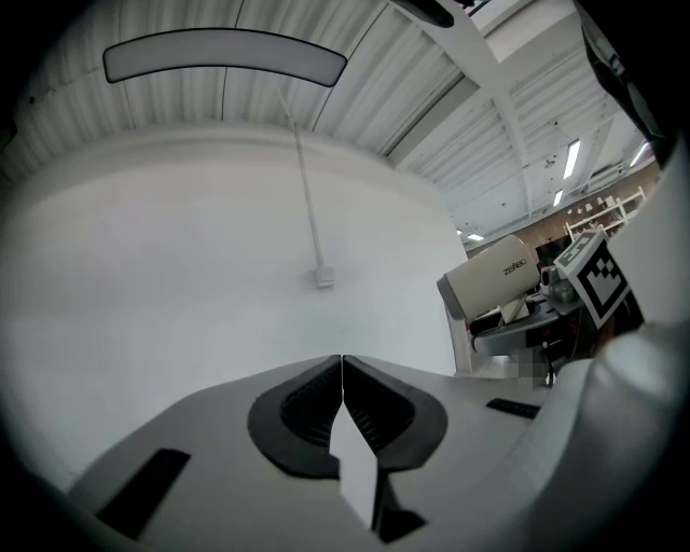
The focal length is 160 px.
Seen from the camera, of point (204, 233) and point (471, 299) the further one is point (204, 233).
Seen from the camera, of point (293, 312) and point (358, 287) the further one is point (358, 287).
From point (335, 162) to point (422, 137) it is 34.5 inches.
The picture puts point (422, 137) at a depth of 44.1 inches.
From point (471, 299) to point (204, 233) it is 33.0 inches.
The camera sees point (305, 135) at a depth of 38.8 inches.
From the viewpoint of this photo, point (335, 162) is 40.3 inches away.
